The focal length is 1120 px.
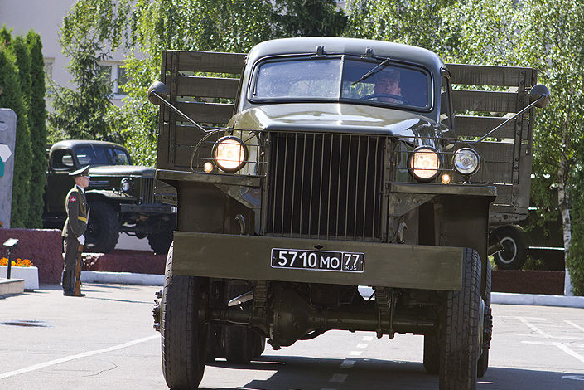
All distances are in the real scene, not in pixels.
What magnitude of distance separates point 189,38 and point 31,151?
24.9ft

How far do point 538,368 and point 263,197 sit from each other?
542cm

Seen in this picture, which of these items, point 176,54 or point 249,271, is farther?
point 176,54

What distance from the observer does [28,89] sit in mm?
30045

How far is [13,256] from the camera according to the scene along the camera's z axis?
23.2 metres

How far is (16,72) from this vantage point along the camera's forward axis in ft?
91.5

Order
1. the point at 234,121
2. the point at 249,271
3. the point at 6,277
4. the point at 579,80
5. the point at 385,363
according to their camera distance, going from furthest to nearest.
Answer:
1. the point at 579,80
2. the point at 6,277
3. the point at 385,363
4. the point at 234,121
5. the point at 249,271

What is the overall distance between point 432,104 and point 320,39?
125cm

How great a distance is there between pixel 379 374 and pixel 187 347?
3.11 metres

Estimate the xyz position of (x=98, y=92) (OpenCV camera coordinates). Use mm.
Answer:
(-7146, -3788, 41665)

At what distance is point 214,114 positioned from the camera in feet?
37.0

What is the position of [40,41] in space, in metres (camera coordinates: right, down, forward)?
(-7.16, -4.35, 32.01)

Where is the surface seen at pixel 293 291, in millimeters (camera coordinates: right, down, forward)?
(13, 747, 8708)

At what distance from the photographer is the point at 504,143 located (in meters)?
11.3

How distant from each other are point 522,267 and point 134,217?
1057cm

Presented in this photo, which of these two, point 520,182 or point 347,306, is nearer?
point 347,306

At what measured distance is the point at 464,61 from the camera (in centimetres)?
3067

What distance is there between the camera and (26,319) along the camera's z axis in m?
15.2

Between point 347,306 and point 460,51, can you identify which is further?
point 460,51

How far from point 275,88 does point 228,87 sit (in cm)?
143

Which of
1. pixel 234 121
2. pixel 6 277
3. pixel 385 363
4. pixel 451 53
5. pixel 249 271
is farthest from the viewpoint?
pixel 451 53

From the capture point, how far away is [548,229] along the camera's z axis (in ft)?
102

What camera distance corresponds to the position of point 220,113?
37.0ft
